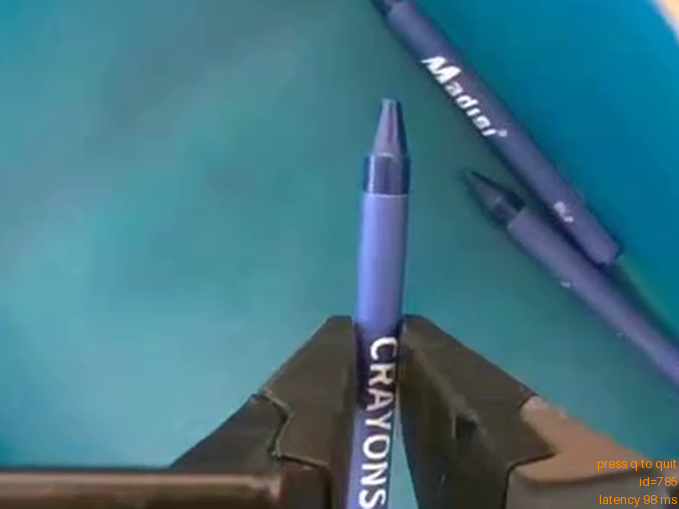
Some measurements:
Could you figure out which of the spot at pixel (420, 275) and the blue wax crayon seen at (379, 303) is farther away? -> the spot at pixel (420, 275)
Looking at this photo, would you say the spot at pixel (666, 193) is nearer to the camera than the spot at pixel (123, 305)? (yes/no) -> yes
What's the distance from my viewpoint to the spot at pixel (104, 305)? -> 15.1 centimetres
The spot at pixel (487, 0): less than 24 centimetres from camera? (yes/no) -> yes
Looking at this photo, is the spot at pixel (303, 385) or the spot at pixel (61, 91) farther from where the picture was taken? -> the spot at pixel (61, 91)
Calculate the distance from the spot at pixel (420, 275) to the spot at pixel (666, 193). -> 5.6 centimetres
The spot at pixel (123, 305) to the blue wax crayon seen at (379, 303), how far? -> 7.9 centimetres
